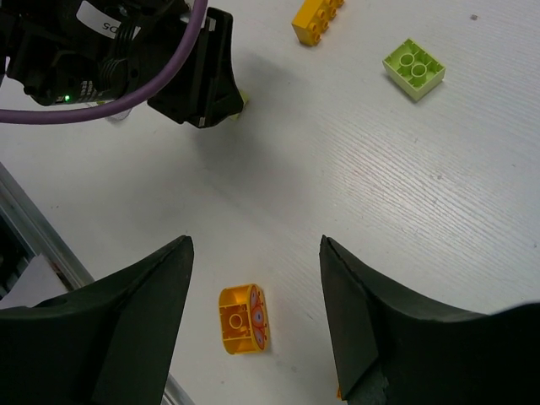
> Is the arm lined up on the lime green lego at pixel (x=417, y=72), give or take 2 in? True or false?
False
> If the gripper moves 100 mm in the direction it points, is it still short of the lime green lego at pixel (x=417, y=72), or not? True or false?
True
